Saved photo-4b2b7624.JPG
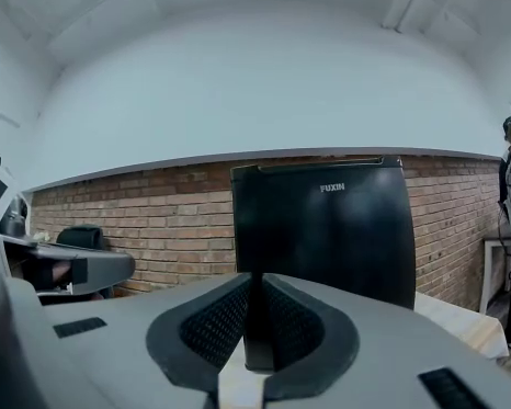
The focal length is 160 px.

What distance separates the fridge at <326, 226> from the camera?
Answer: 12.8 inches
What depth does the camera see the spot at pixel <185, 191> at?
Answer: 33.8 inches
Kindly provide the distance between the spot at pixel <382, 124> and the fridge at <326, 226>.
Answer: 32.7 inches
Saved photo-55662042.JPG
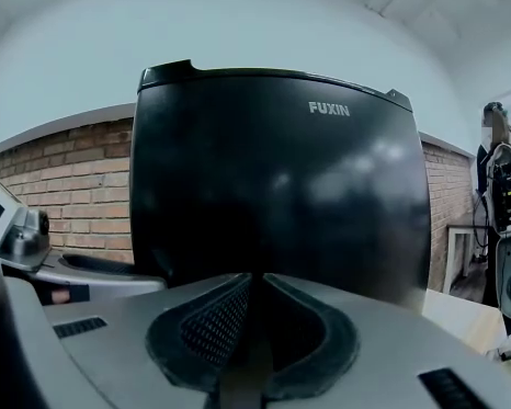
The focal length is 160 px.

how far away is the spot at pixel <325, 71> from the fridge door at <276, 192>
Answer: 31.2 inches
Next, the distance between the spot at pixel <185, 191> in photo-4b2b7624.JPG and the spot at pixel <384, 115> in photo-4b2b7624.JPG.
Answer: 47.5 inches
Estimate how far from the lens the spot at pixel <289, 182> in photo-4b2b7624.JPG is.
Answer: 13.4 inches
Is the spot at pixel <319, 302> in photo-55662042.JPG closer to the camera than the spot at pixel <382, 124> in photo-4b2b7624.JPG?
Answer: Yep
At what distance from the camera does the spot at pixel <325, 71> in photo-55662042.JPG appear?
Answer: 23.1 inches
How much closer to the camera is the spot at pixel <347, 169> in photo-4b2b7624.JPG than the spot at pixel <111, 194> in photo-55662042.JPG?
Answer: 7.8 inches
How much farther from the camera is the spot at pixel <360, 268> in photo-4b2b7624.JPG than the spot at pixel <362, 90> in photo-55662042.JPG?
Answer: 5.4 inches
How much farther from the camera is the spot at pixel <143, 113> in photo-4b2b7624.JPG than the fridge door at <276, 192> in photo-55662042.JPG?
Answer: 25.0 inches
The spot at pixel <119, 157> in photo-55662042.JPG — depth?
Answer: 21.2 inches
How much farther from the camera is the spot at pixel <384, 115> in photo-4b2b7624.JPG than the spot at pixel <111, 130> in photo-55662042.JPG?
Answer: 7.7 inches
